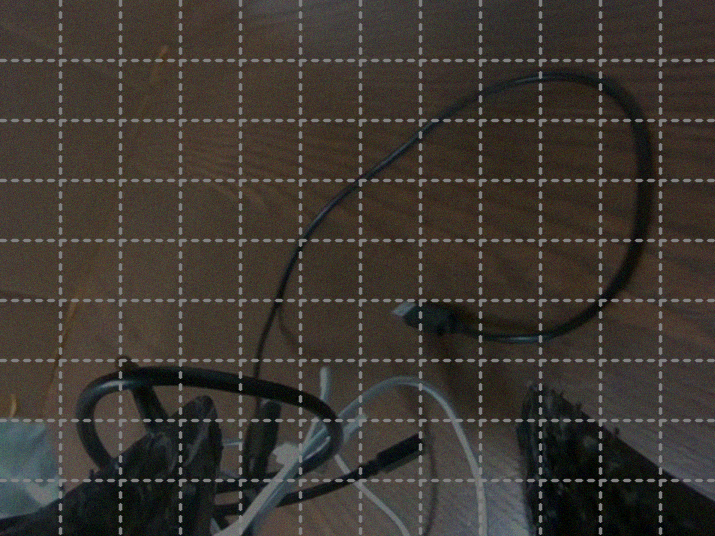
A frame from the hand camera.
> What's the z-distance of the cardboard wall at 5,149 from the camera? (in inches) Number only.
28.4
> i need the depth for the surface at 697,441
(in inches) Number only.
6.7
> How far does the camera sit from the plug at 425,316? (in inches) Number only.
10.2
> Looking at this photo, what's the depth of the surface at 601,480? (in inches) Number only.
2.6
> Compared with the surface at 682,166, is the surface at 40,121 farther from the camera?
yes
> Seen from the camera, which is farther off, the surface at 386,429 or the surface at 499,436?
surface at 386,429
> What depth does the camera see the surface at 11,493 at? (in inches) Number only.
32.9
